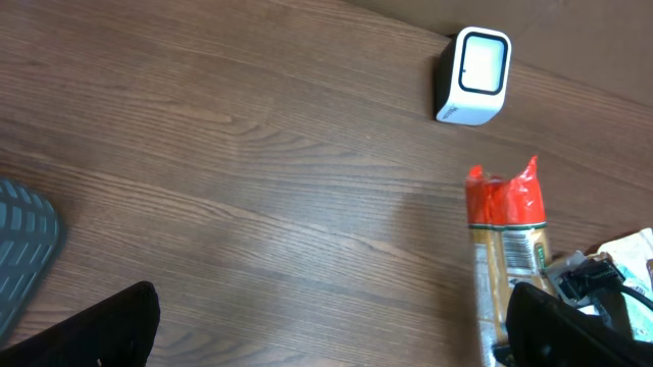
the small white barcode scanner_width:
0.108 m
